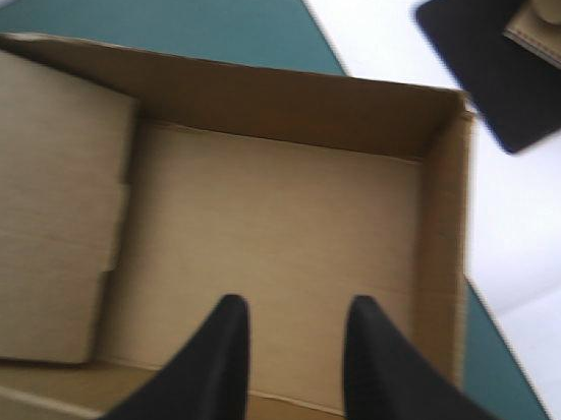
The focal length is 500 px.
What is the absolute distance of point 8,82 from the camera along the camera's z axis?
27.0 centimetres

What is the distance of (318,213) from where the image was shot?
0.343 meters

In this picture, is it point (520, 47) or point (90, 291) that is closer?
point (90, 291)

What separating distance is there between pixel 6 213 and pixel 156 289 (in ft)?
0.360

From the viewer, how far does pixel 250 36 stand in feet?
1.295

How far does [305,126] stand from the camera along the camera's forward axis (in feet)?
1.040

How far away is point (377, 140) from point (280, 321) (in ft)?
0.438

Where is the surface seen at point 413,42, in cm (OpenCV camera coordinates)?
(13.1, -16.5, 49.0)

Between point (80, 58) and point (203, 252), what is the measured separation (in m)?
0.143

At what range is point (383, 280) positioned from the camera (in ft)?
1.078

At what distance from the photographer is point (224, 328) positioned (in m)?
0.100

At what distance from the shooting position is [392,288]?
32.7 cm

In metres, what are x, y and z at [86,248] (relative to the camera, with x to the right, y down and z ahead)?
(-0.114, 0.023, 0.299)

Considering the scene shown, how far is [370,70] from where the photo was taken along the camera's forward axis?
485 millimetres

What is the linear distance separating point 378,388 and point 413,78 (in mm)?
442

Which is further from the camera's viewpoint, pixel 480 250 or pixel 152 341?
pixel 480 250

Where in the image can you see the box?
(271, 213)

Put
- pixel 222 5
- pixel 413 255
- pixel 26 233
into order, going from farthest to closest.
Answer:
pixel 222 5 > pixel 413 255 > pixel 26 233
